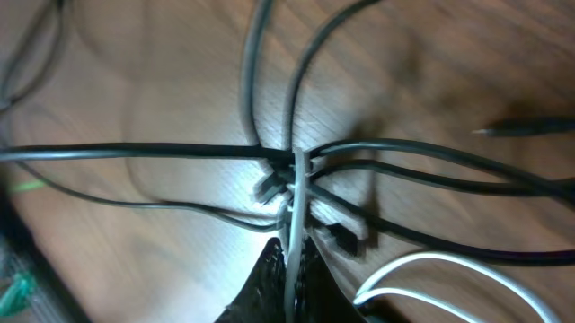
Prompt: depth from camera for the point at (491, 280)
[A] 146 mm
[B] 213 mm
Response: A

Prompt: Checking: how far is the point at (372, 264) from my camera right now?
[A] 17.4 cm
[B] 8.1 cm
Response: A

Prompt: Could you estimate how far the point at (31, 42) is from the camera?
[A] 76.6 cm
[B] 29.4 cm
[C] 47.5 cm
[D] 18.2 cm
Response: B

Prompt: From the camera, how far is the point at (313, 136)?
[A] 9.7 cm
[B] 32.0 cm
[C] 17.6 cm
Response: C

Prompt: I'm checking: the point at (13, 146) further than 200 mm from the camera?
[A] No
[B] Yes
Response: B

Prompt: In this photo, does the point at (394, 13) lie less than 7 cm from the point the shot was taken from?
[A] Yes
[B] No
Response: B

